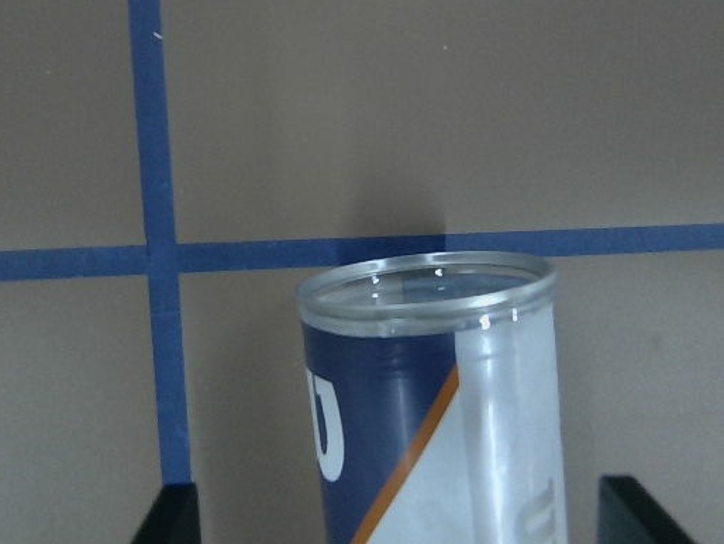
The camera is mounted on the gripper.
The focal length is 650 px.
depth at the spot at (482, 58) = 23.3 centimetres
which nearer the spot at (72, 13) vs the spot at (597, 369) = The spot at (72, 13)
measured distance the spot at (513, 137) to the spot at (34, 136) = 16.4 centimetres
d(the spot at (597, 369), the spot at (482, 58)) = 12.6 centimetres
closer to camera (the spot at (30, 37) vs the spot at (513, 137)) = The spot at (30, 37)
camera depth of the spot at (34, 136) = 20.9 centimetres
